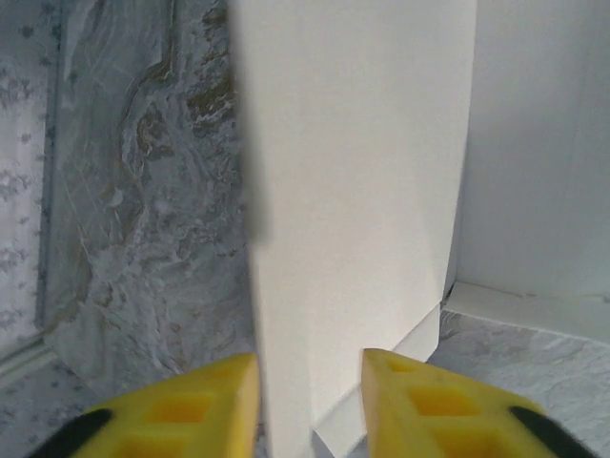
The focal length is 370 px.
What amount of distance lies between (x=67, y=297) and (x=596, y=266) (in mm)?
585

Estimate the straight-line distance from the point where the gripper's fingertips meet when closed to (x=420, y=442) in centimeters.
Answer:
4.1

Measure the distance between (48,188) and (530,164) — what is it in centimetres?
52.1

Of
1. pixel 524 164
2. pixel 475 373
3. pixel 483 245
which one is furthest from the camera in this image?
pixel 475 373

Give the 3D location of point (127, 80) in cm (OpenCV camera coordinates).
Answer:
(-16.8, -13.9, 34.6)

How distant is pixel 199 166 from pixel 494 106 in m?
0.238

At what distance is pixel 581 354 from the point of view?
234mm

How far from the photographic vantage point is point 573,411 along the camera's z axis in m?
0.246

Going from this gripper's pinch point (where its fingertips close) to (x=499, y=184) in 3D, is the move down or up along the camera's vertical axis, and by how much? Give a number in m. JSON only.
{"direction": "up", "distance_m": 0.063}

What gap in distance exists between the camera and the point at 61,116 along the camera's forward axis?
40.6 centimetres

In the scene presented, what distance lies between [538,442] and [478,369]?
243mm

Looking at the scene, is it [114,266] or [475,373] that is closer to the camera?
[475,373]

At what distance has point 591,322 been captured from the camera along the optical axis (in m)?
0.227

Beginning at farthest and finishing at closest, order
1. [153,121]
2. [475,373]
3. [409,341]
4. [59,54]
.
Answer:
[59,54], [153,121], [475,373], [409,341]

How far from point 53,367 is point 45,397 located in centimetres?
5.2

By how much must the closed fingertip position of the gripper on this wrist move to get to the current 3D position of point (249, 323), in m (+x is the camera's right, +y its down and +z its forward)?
(-0.057, 0.056, 0.269)

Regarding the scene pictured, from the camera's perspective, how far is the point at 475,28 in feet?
0.697

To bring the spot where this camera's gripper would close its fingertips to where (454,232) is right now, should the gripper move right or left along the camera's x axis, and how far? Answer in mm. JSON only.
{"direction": "right", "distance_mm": 96}

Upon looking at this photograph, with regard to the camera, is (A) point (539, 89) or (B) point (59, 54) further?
(B) point (59, 54)

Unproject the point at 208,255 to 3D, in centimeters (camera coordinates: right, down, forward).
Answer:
(-9.5, 2.5, 36.1)

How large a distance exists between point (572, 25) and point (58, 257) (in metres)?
0.574

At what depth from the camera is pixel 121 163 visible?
38.2 cm

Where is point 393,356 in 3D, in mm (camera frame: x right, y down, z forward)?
(20, 29, 86)

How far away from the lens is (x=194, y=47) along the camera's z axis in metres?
0.301

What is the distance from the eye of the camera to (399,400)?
6.8cm

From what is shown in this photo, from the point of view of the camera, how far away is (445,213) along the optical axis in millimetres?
231

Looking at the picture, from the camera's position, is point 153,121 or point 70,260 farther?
point 70,260
